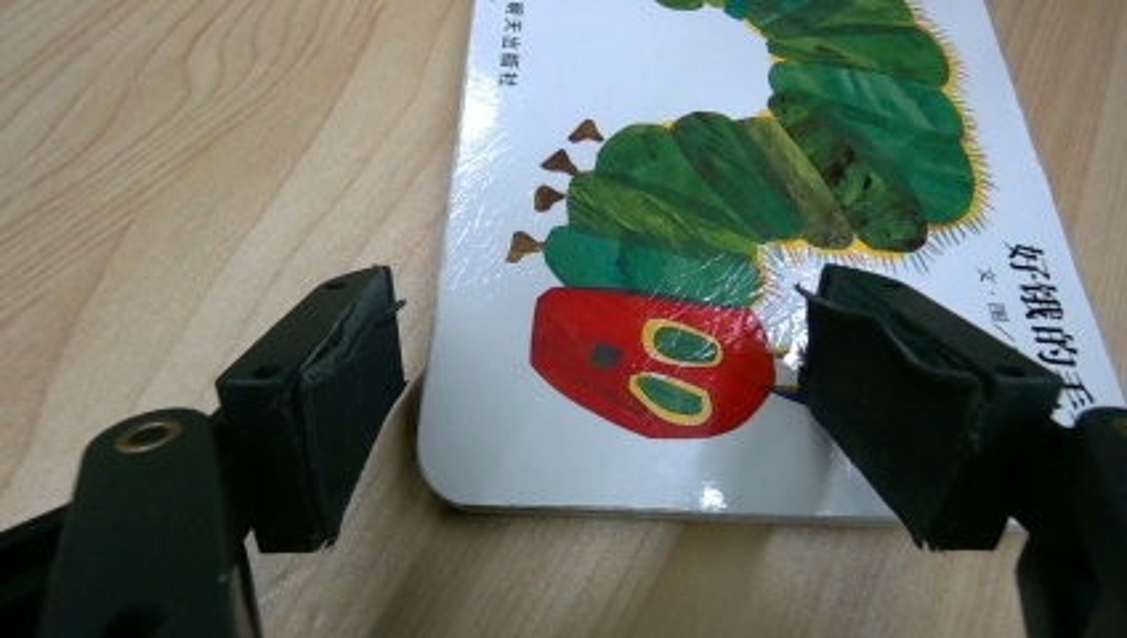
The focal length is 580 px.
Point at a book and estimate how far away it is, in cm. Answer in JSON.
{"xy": [718, 144], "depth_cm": 12.0}
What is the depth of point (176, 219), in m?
0.119
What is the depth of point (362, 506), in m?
0.099
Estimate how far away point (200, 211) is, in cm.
12.0
